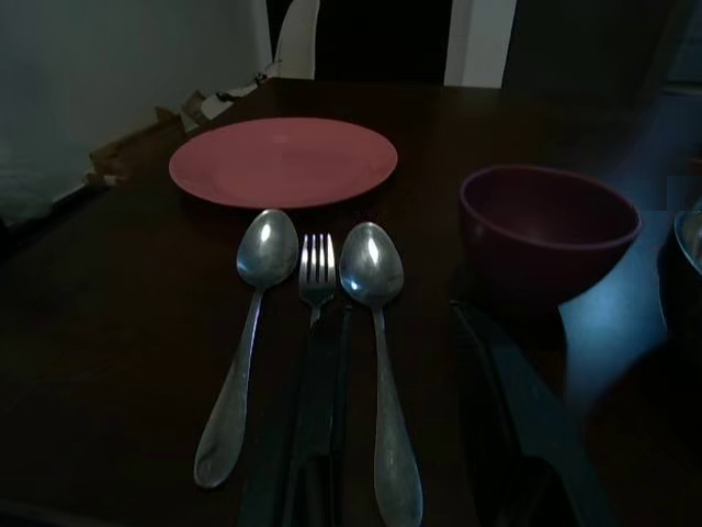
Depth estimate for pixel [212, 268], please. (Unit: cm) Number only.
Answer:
29.6
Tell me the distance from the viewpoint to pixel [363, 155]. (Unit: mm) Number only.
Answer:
448
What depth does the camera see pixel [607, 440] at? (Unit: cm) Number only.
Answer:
19.3
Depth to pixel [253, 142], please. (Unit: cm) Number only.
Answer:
47.6
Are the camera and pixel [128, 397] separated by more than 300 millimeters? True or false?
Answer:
false
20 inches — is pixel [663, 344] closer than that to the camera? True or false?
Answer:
true
